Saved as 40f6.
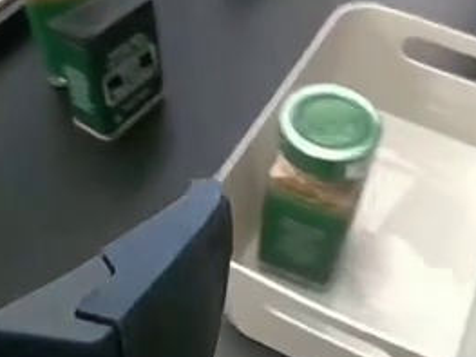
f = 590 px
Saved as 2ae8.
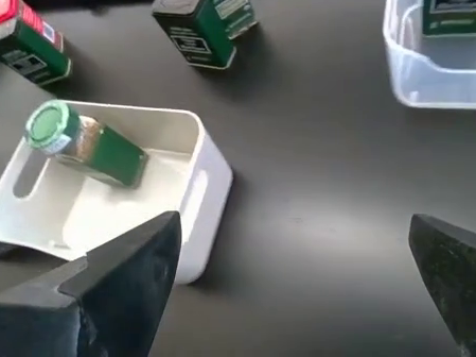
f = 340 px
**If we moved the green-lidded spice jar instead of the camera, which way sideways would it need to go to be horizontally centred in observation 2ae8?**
Right

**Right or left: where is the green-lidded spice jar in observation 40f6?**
Right

